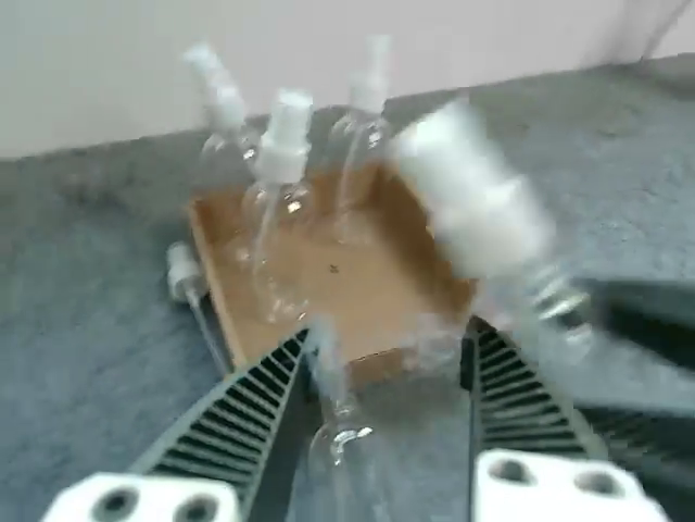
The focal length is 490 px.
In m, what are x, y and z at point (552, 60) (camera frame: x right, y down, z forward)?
(0.232, -0.224, 0.556)

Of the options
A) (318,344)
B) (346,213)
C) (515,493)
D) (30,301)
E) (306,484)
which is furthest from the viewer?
(346,213)

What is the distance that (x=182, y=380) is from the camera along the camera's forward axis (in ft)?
0.90

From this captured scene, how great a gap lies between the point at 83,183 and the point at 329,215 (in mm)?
190

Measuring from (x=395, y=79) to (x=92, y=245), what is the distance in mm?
325

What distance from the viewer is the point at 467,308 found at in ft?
1.05

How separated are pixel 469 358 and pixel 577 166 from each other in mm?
379

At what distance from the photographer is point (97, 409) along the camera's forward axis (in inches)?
10.18

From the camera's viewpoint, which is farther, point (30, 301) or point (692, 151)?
point (692, 151)

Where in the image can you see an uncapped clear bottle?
[331, 435]

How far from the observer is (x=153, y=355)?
282mm

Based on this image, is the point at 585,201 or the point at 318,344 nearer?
the point at 318,344

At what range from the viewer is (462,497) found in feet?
0.80

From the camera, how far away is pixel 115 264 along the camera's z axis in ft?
1.06

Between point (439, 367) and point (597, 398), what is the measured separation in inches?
3.58

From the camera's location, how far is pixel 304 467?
0.25 meters

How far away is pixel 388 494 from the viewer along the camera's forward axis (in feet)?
0.80

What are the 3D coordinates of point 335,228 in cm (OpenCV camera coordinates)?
(-0.8, -2.3, 36.2)
